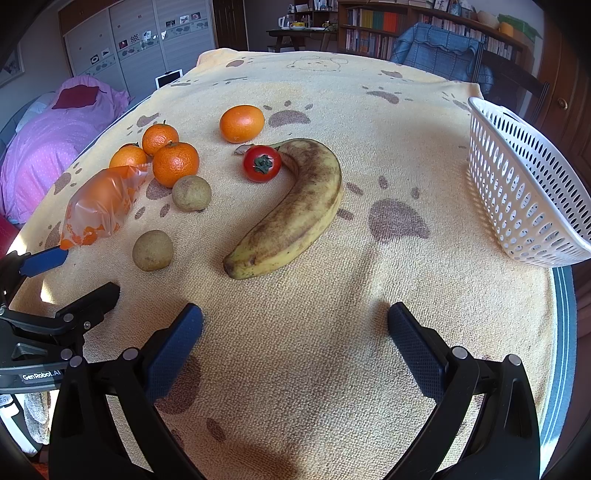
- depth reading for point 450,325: 10 centimetres
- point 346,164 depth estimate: 17 centimetres
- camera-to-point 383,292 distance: 11 centimetres
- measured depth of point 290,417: 8 centimetres
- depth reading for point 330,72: 30 centimetres
